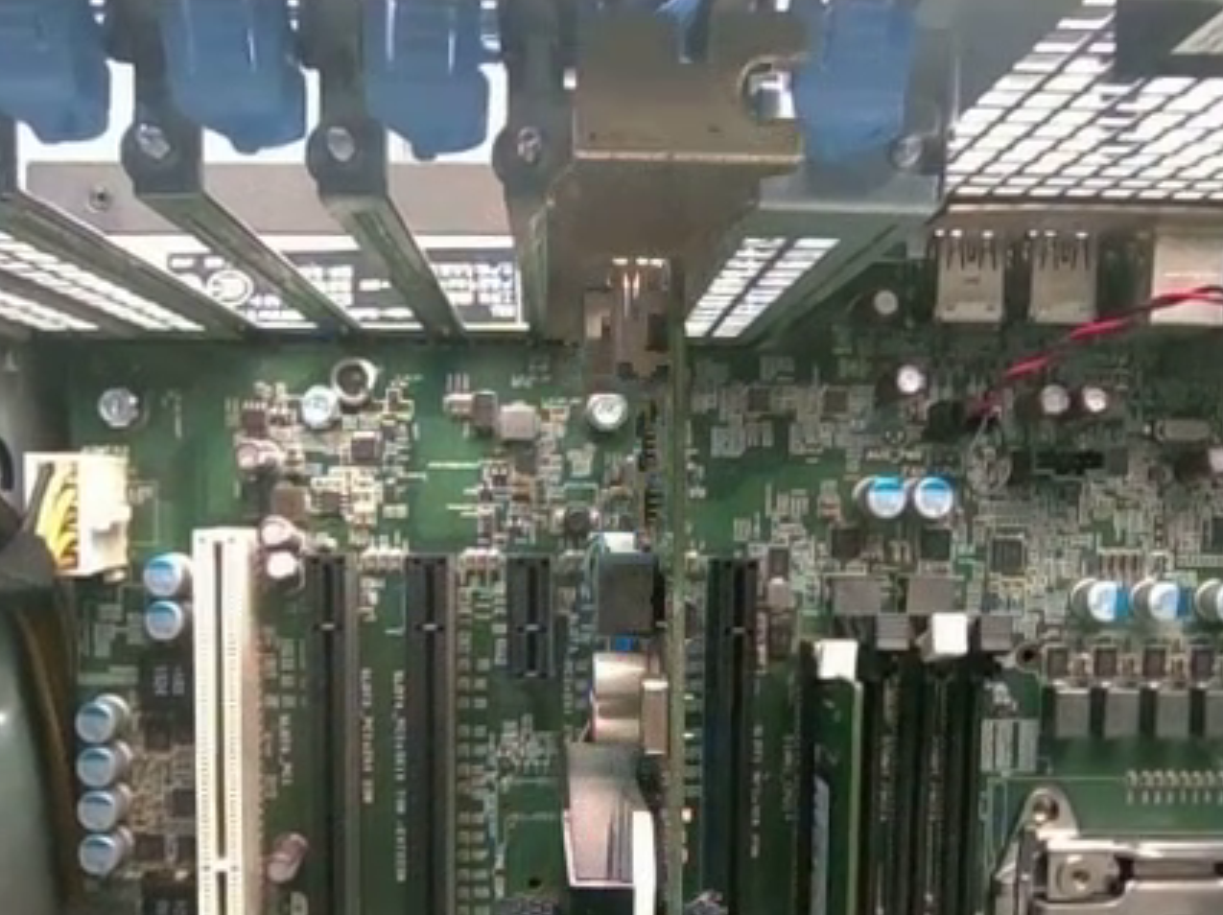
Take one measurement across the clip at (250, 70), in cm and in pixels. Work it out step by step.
Physical size ≈ 1.3 cm
Edges: (168, 70), (300, 70)
Size in pixels = 300 - 168 = 132 px
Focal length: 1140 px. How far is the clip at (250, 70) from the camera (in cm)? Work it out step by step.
Depth = focal length · physical size / size in pixels = 1140 · 1.3 / 132 = 11.2 cm
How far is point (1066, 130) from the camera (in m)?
0.16
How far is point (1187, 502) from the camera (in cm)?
23.3
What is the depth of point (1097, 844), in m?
0.23
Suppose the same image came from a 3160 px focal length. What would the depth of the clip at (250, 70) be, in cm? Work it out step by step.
Depth = focal length · physical size / size in pixels = 3160 · 1.3 / 132 = 31.1 cm
